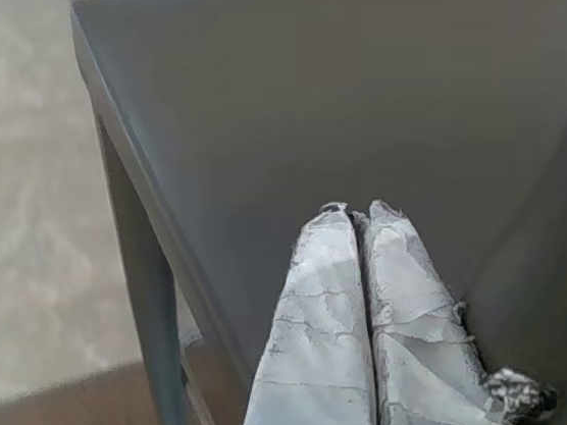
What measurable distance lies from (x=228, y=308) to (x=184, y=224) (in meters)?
0.050

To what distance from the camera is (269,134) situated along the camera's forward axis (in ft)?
1.081

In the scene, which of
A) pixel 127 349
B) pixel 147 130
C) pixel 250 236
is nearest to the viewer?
pixel 250 236

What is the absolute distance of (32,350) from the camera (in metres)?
0.909

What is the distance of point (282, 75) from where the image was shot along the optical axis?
1.197 ft

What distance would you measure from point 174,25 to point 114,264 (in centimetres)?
67.7

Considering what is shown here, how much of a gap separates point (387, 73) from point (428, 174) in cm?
8.4

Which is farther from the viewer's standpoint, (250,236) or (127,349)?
(127,349)

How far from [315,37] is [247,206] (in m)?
0.144

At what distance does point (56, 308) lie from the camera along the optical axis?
95.8cm

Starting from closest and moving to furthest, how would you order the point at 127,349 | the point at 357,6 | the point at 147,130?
the point at 147,130 < the point at 357,6 < the point at 127,349

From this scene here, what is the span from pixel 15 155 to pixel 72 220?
20.3 cm

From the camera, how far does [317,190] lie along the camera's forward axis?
30.1cm

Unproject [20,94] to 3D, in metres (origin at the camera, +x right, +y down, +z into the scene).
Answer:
(-0.508, -0.227, 1.312)

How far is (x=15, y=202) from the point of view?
110.8 centimetres

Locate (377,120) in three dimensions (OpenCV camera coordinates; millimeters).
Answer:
(48, -46, 338)

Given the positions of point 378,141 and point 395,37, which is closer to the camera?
point 378,141

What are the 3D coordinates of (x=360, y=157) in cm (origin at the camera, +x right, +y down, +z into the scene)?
(3.7, -2.6, 31.8)

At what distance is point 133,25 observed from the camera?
407 mm

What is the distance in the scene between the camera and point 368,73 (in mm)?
368

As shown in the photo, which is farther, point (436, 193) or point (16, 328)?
point (16, 328)

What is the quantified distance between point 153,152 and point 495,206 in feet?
0.537

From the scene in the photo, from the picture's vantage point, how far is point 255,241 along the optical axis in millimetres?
281
